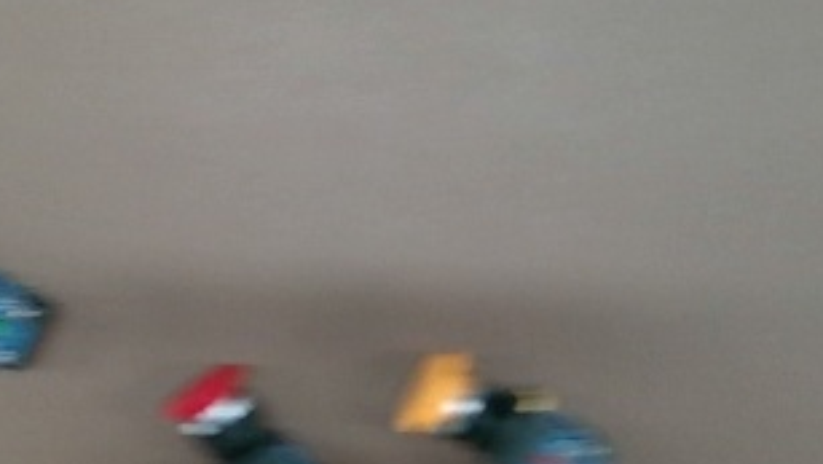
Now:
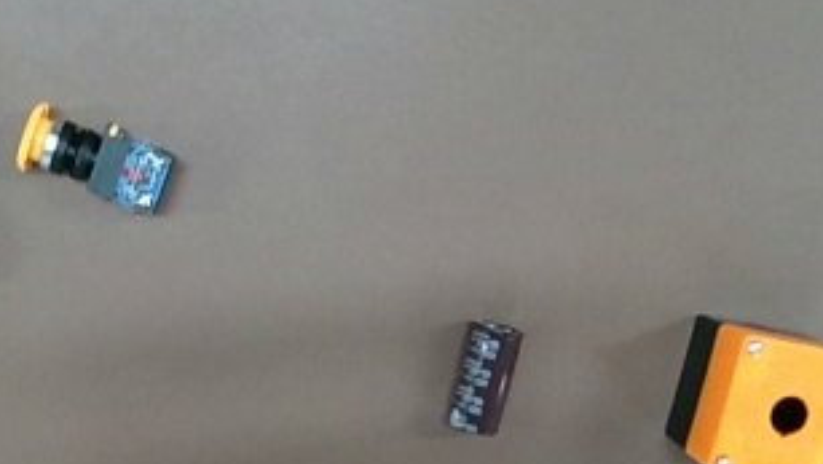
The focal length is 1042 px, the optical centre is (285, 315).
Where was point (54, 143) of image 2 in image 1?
[471, 411]
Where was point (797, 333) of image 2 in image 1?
out of view
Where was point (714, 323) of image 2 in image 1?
out of view
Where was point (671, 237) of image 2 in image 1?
out of view
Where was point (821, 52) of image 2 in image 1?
out of view
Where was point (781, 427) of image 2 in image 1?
out of view
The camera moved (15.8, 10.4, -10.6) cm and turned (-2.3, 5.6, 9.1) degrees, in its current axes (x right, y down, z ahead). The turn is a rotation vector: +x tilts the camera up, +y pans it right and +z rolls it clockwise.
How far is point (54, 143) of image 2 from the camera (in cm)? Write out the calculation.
In image 1: (471, 411)
Lens distortion: small
With the camera's turn undone = (471, 411) rotated by (2.3, -5.6, -9.1) degrees = (377, 346)
Disparity in x = 377 − 54 = 323 px
Pixels from centre = 377 − 285 = 92 px
Depth = (focal length × move right − pixels from centre × move ahead) ÷ disparity = (1042 × 15.8 − 92 × (-10.6)) ÷ 323 = (16463.6 − (-975.2)) ÷ 323 = 17438.8 ÷ 323 = 54.0 cm
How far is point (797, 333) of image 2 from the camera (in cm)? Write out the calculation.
In image 1: out of view, so can't triangulate
Depth by eye ≈ 60.2 cm
